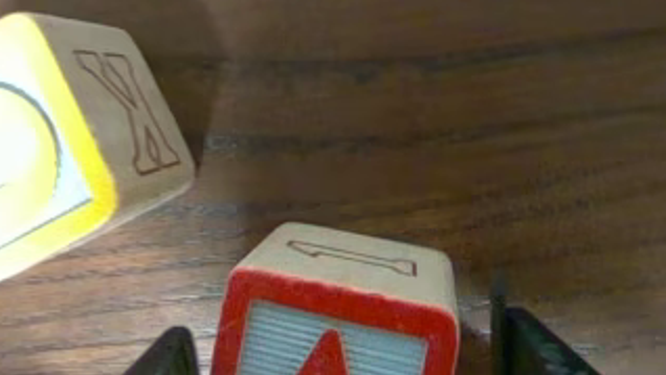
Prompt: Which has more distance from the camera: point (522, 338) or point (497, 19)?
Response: Point (497, 19)

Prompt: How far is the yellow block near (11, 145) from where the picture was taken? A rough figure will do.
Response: 4 in

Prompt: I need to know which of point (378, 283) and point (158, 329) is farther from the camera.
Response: Point (158, 329)

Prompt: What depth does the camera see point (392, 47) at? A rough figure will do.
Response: 4 in

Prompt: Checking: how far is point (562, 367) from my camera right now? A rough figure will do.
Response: 3 in

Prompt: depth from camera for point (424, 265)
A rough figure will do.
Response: 4 in

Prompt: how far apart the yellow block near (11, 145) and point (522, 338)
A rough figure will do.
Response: 3 in

